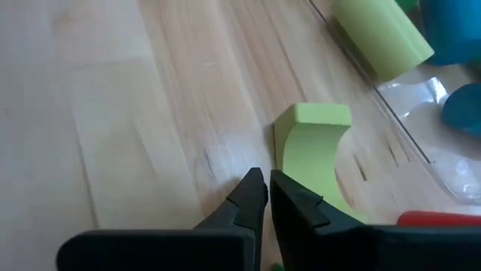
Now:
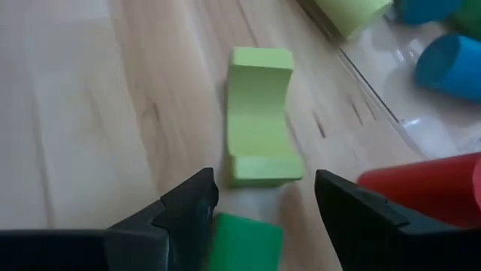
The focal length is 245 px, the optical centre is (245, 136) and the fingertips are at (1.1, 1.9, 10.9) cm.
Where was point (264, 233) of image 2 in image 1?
out of view
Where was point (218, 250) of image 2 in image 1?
out of view
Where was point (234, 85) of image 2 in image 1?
[292, 139]
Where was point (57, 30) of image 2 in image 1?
[98, 69]
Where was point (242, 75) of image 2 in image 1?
[301, 131]
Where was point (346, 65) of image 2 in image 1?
[381, 106]
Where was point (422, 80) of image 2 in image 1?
[450, 123]
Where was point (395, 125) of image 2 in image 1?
[428, 167]
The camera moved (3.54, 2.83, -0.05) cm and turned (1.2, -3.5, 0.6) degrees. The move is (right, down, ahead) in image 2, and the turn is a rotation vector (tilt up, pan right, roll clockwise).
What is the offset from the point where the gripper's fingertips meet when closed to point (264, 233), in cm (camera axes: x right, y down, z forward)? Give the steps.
Same point in image 1: out of view, so can't triangulate
Estimated depth ≈ 10.7 cm
Right of the camera = (x - centre x) × depth / focal length = (264 - 245) × 10.7 / 245 = 0.8 cm
Down from the camera = (y - centre y) × depth / focal length = (233 - 136) × 10.7 / 245 = 4.2 cm
From the fingertips = (right, down, depth) - fingertips = (0.8, 4.2, 10.7) - (1.1, 1.9, 10.9) = (-0.3, 2.3, -0.2) cm
If I closed now, would that point be between the fingertips? no
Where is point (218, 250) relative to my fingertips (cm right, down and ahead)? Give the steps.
Same point in image 1: out of view, so can't triangulate
Estimated depth ≈ 10.2 cm
Right of the camera = (x - centre x) × depth / focal length = (218 - 245) × 10.2 / 245 = -1.1 cm
Down from the camera = (y - centre y) × depth / focal length = (250 - 136) × 10.2 / 245 = 4.7 cm
From the fingertips = (right, down, depth) - fingertips = (-1.1, 4.7, 10.2) - (1.1, 1.9, 10.9) = (-2.2, 2.8, -0.7) cm
If I closed now, would that point be between the fingertips? no
